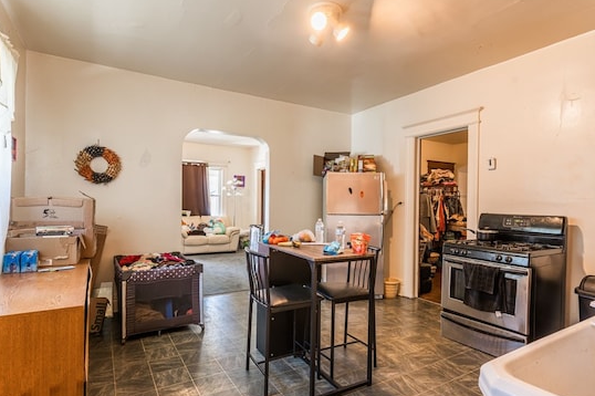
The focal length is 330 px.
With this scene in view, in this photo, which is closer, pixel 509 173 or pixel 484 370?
pixel 484 370

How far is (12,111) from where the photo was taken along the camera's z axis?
8.21 ft

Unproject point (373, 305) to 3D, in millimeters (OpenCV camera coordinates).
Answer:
(519, 737, 2208)

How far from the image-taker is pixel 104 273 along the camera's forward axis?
3.69 metres

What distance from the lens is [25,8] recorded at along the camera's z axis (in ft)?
8.71

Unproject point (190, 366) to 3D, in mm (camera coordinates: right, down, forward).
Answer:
(-807, 1284, 2501)

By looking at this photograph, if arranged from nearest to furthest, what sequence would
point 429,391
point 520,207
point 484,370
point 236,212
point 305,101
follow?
point 484,370 < point 429,391 < point 520,207 < point 305,101 < point 236,212

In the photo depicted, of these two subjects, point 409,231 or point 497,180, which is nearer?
point 497,180

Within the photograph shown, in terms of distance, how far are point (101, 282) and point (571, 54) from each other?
16.6ft

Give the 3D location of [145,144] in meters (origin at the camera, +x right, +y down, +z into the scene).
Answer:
(-1.73, -0.61, 3.91)

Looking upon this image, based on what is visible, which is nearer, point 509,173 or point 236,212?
point 509,173

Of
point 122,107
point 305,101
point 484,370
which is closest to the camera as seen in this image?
point 484,370

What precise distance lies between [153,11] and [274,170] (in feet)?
8.17

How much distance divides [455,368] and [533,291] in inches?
33.6

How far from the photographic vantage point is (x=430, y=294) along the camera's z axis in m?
4.53

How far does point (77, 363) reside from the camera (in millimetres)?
1477

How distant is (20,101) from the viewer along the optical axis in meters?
3.25

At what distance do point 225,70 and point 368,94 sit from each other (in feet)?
6.06

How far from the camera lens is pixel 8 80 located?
7.74ft

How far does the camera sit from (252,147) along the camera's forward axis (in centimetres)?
930

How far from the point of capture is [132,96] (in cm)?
384

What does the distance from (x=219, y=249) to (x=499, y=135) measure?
624 cm

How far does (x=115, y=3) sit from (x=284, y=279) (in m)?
2.40
